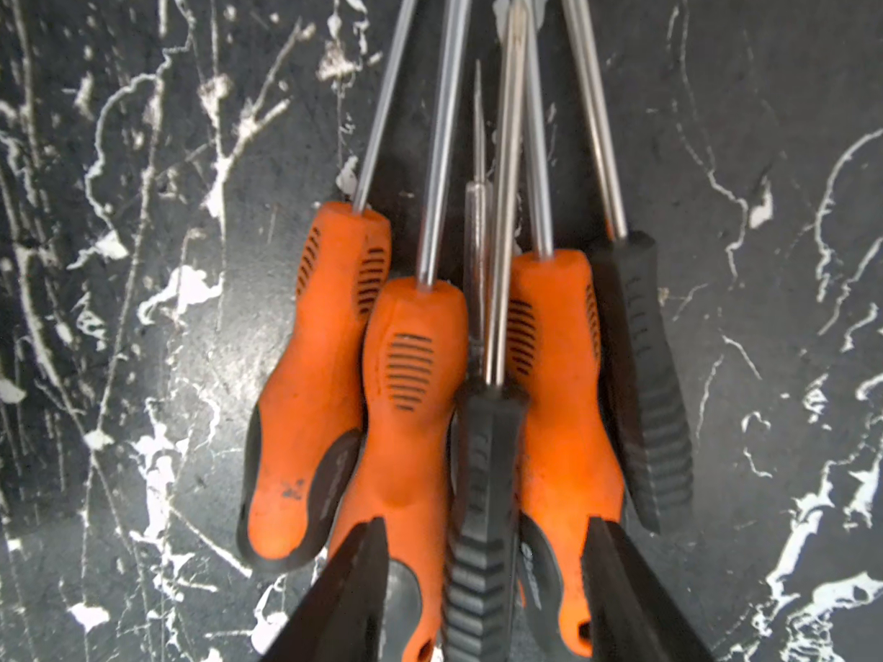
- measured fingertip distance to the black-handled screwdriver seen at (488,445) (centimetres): 1.8
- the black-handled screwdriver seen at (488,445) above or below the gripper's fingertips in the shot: above
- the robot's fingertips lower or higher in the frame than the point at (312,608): higher
